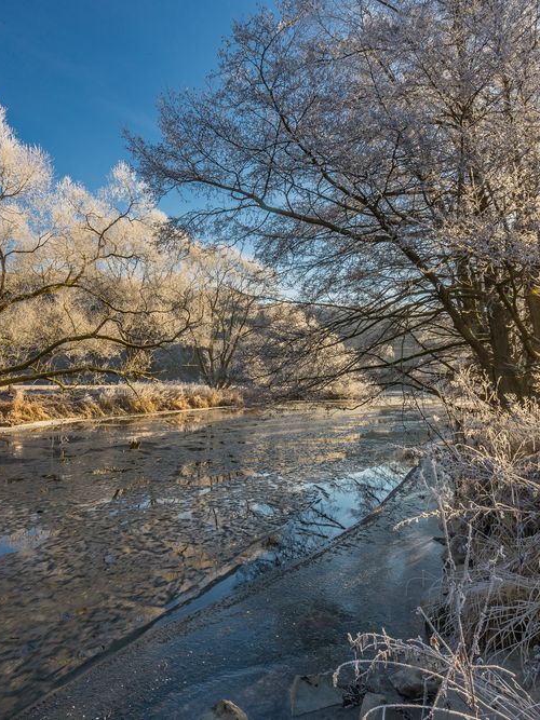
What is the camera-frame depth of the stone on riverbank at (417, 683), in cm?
248.2
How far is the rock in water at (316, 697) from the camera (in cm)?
253.5
